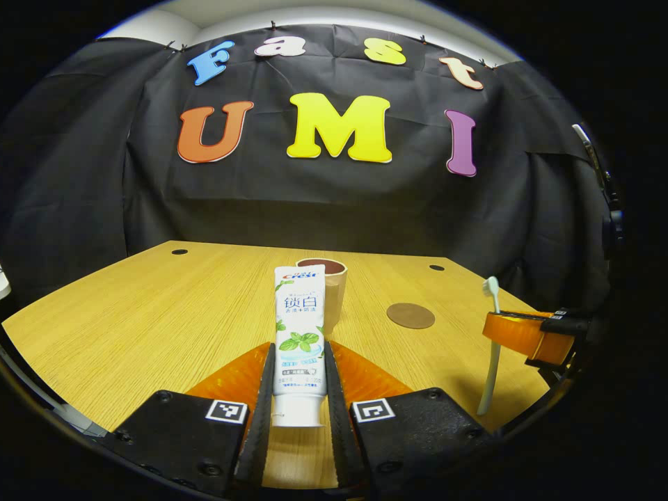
Out of the point at x=401, y=358 and the point at x=304, y=300, the one further from the camera is the point at x=401, y=358.
Between the point at x=312, y=273 and the point at x=478, y=344, the one that lies farther from the camera is the point at x=478, y=344.
In camera coordinates, the point at x=475, y=257 has a depth of 78 centimeters.
The 3D distance between the point at x=401, y=358 and the point at x=478, y=344 comes to 15 centimeters.
From the viewpoint of this photo, the point at x=143, y=188 is 57 centimeters away.
The picture puts the point at x=316, y=172 at a depth of 66 centimeters.
